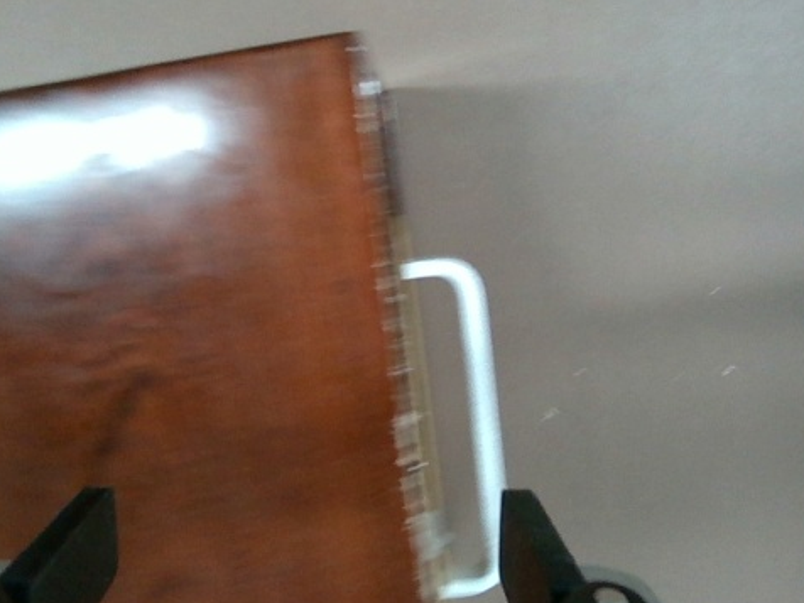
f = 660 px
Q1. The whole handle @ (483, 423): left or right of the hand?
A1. right

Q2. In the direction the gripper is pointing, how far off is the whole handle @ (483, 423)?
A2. 29.5 centimeters

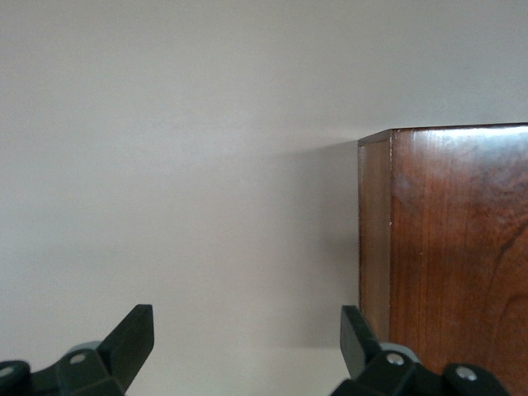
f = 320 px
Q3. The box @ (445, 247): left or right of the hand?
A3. right

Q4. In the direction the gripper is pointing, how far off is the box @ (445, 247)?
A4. 21.8 centimeters

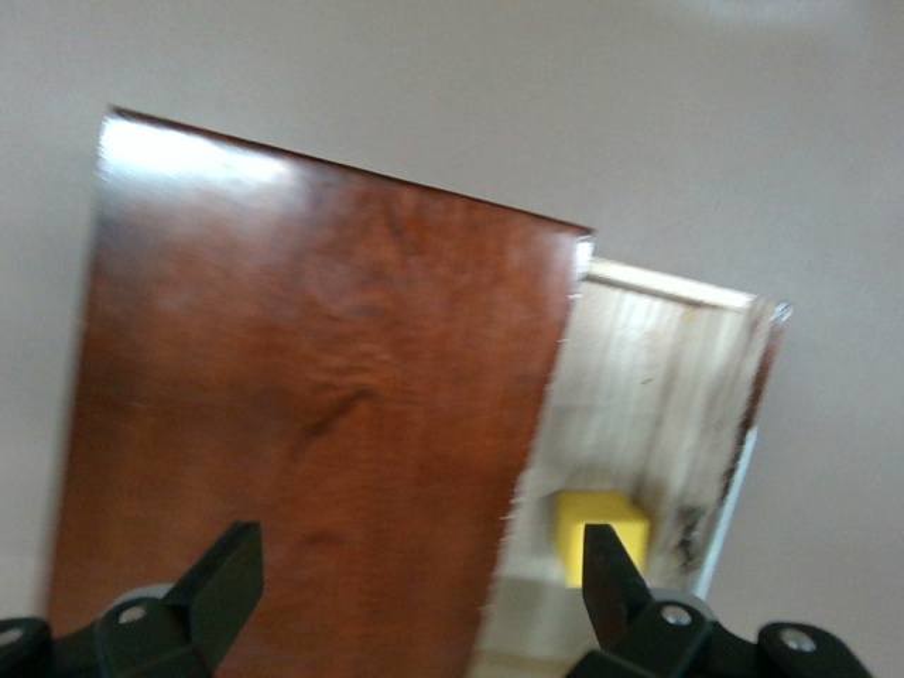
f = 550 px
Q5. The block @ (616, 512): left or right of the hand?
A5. right

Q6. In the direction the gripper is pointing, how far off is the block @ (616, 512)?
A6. 22.0 centimeters

